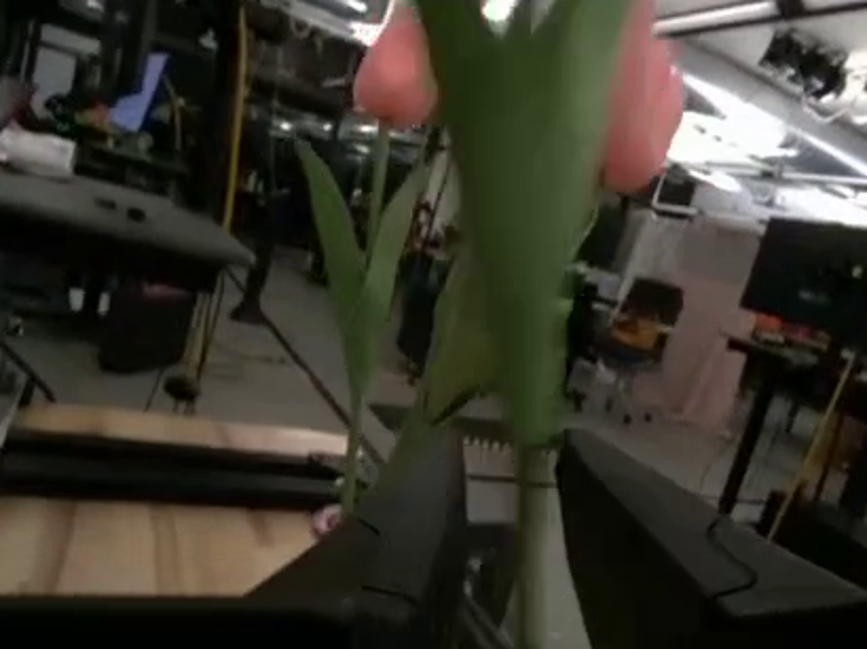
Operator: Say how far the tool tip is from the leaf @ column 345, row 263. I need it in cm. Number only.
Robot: 15.7
